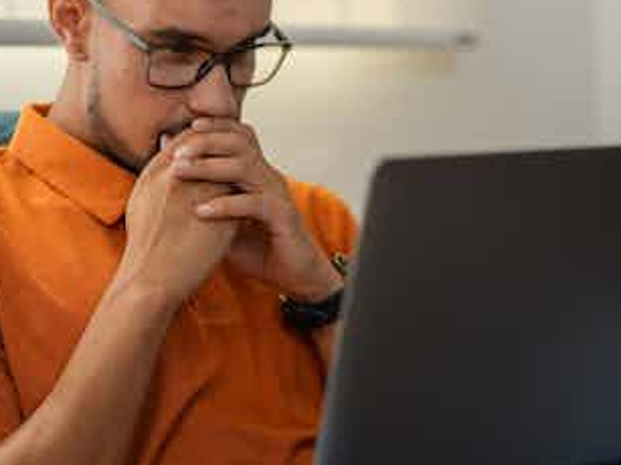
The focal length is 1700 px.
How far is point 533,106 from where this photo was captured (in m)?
2.59

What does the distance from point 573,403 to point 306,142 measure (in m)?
1.07

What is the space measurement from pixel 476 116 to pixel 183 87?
112 centimetres

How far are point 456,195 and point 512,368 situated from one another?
154mm

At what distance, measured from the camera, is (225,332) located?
1446mm

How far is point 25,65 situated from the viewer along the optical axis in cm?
191

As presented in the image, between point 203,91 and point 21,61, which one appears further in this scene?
point 21,61

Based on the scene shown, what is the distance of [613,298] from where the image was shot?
3.95 ft

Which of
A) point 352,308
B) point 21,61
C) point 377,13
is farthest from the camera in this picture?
point 377,13

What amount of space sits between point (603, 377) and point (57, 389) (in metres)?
0.40

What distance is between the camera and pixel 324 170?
7.47ft

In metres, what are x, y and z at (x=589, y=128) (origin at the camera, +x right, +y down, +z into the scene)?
(0.44, -0.16, 2.68)

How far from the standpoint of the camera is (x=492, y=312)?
44.3 inches

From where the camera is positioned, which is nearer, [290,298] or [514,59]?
[290,298]

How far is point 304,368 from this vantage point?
149cm

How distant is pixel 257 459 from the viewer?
4.58 ft

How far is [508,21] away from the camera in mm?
2562

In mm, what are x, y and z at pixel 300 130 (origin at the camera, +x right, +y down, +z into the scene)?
(-13, -135, 2244)

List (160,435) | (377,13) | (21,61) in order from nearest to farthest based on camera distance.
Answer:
(160,435), (21,61), (377,13)

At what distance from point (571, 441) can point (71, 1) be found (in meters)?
0.59

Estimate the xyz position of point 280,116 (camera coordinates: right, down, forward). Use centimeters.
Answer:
(-4, -15, 222)

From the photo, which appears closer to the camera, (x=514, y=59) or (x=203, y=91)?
(x=203, y=91)

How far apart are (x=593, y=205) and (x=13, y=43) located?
868 mm
